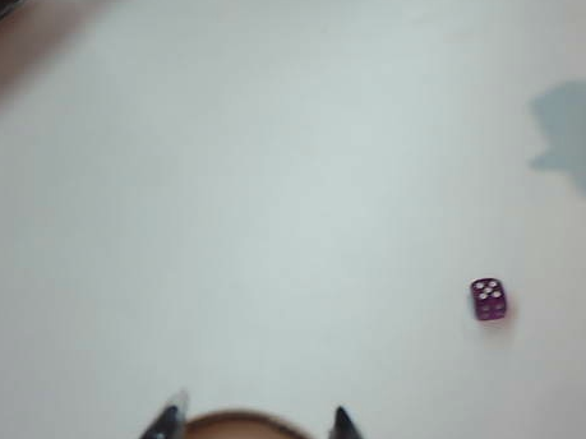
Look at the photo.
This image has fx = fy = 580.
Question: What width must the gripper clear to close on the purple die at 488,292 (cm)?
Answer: 1.2 cm

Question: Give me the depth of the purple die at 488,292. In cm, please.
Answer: 22.2 cm

